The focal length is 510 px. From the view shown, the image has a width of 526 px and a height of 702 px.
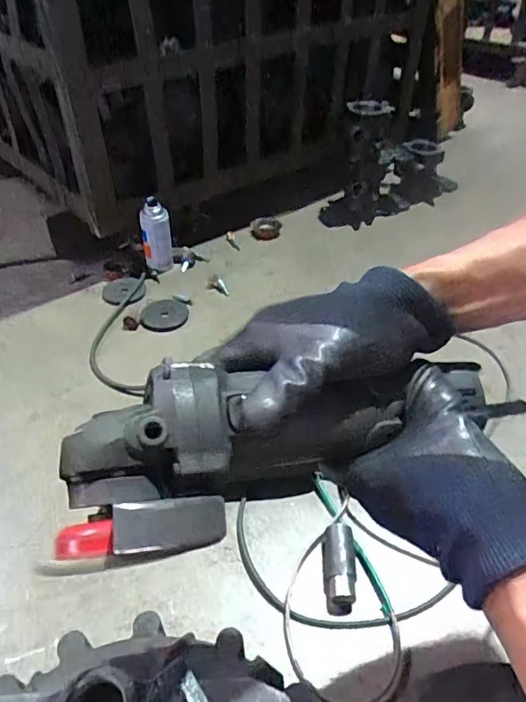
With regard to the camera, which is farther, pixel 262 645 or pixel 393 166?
pixel 393 166

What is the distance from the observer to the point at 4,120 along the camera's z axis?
132.5 centimetres

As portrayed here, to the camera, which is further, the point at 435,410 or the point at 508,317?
the point at 508,317

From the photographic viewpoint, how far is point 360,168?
1.26m

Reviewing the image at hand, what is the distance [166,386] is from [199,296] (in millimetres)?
814

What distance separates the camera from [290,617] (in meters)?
0.57

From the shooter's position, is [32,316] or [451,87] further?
[451,87]

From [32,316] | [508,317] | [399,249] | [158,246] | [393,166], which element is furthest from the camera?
[399,249]

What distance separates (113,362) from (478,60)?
7.395ft

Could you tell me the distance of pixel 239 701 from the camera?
0.36 metres

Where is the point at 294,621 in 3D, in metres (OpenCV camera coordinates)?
(0.035, 0.302, 0.570)

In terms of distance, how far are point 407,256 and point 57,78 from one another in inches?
39.84

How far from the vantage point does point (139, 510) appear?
0.724 feet

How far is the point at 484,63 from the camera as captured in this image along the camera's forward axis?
225.2 cm

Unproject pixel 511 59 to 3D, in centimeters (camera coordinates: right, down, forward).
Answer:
(109.5, -128.2, 224.6)

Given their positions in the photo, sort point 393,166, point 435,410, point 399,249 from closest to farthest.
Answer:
point 435,410 < point 393,166 < point 399,249

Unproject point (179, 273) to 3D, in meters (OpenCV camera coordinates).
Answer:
(-0.183, -0.169, 1.119)

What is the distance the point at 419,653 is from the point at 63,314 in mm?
811

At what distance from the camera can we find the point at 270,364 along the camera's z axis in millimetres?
286

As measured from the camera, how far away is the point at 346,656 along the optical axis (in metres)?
0.55

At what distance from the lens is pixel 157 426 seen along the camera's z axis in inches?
10.06

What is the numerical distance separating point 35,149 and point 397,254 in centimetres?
97.2

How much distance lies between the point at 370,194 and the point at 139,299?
2.137 feet
